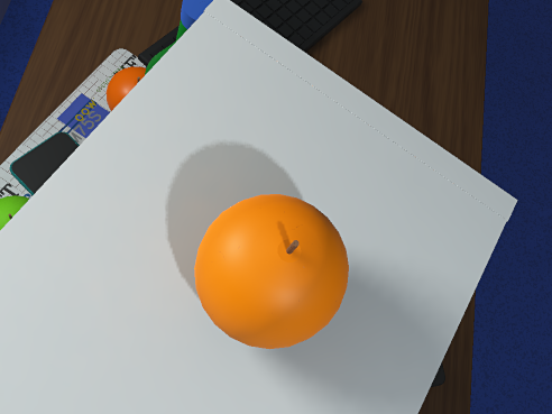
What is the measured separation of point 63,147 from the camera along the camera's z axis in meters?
0.744

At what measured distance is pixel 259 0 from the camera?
2.828ft

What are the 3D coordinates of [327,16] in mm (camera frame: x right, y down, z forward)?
(70, -261, 879)

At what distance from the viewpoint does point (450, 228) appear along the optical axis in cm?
33.8

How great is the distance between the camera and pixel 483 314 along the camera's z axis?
163.3 centimetres

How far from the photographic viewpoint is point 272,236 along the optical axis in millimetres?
251

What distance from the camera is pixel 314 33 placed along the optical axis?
2.848 ft

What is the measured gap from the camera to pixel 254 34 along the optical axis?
35.0 cm

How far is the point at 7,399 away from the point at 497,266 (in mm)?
1586

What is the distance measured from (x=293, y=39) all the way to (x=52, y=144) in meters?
0.328

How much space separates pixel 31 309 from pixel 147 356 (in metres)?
0.051

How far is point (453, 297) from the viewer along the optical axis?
1.064 ft

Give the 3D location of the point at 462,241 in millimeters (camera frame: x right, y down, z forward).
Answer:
(99, 19, 336)

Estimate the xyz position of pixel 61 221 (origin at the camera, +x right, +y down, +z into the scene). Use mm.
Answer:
(-94, 6, 295)

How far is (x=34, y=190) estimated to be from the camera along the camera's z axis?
2.367 ft
